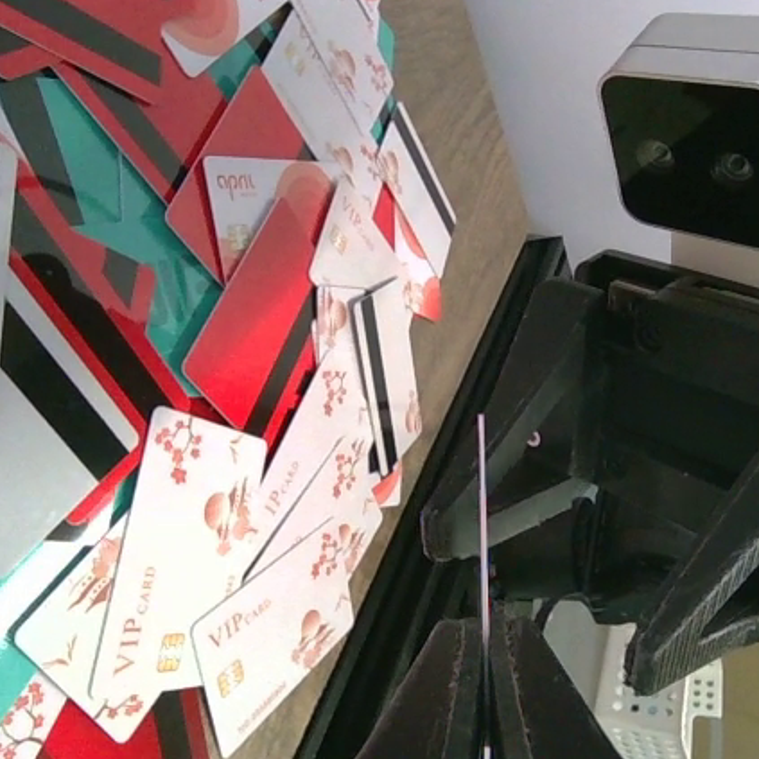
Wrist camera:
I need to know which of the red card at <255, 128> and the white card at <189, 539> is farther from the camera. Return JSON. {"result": "red card"}
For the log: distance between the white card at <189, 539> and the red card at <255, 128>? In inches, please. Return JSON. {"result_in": 6.0}
